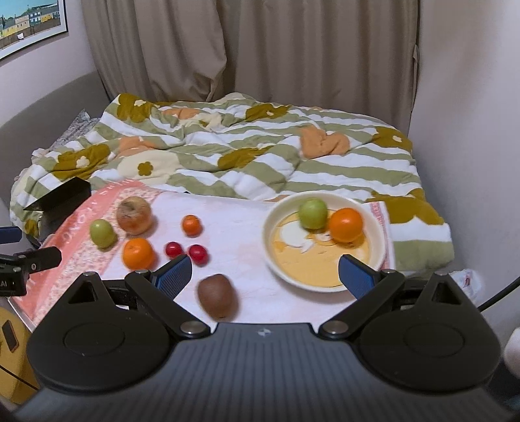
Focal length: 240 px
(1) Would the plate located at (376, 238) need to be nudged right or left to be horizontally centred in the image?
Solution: Left
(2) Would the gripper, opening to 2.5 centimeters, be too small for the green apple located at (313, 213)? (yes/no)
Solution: Yes
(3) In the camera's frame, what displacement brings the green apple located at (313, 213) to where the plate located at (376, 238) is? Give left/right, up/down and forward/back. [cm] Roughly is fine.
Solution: Right by 10 centimeters, then down by 4 centimeters, then back by 2 centimeters
